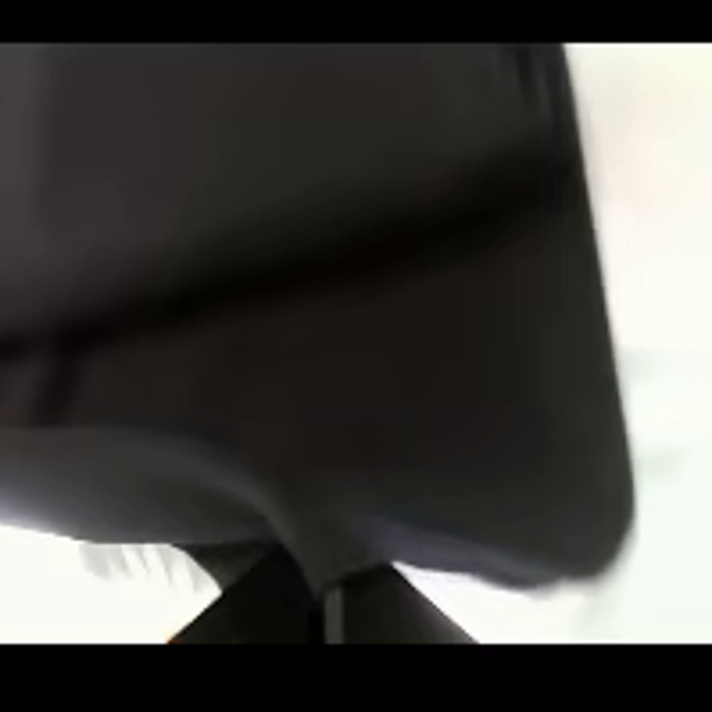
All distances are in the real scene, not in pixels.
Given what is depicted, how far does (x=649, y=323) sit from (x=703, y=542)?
0.056 metres

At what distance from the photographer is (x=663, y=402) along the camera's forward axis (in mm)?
197

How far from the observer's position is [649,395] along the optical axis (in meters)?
0.198

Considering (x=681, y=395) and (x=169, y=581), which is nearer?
(x=681, y=395)

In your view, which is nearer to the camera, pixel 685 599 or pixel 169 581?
pixel 685 599

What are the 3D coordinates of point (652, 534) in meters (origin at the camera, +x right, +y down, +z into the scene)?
(0.075, 0.045, 0.211)

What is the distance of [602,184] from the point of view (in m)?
0.189

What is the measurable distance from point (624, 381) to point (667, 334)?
1.7 centimetres

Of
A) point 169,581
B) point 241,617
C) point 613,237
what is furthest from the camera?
point 169,581

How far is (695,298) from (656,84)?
46 mm

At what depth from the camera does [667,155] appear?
0.177 meters

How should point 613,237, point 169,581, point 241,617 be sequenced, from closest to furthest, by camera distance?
point 241,617 < point 613,237 < point 169,581

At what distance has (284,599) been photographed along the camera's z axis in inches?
5.73

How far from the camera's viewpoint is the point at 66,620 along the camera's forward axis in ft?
1.500

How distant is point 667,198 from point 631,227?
0.034ft

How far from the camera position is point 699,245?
0.179 m

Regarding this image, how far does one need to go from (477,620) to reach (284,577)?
0.122 metres

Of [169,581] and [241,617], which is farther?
[169,581]

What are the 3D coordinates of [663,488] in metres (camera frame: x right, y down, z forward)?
(0.075, 0.033, 0.204)

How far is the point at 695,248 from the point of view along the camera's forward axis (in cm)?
18.0

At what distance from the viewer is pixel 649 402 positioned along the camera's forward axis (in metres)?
0.199

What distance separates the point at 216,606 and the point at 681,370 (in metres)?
0.118

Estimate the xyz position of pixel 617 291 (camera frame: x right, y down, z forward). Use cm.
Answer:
(6.1, -1.5, 19.6)
